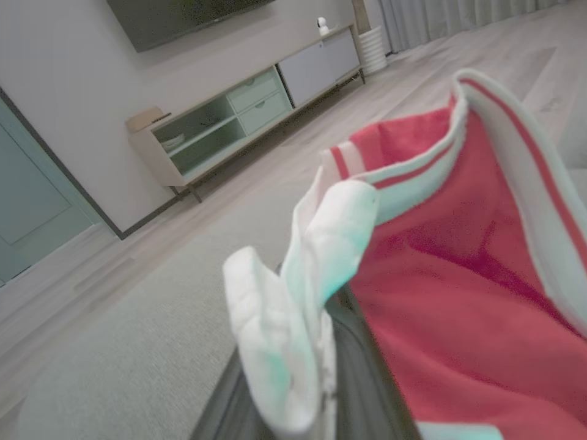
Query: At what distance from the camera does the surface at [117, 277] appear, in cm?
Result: Approx. 152 cm
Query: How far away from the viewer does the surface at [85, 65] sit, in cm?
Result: Approx. 177 cm
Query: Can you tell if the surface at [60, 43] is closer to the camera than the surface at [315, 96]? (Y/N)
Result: Y
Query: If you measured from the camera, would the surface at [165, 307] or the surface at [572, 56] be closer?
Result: The surface at [165, 307]
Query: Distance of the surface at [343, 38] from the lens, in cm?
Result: Approx. 256 cm
